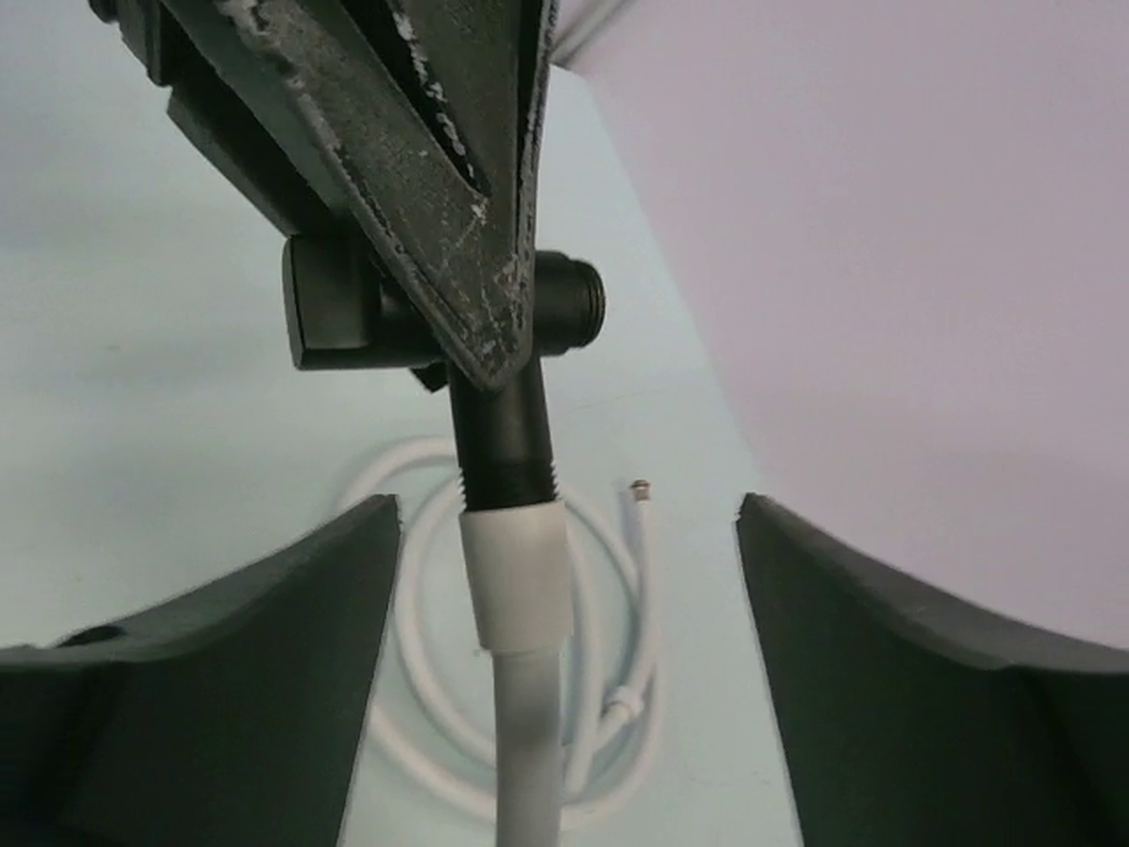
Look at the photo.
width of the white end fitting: 2.0cm
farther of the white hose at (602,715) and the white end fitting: the white hose
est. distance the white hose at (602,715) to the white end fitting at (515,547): 37.9cm
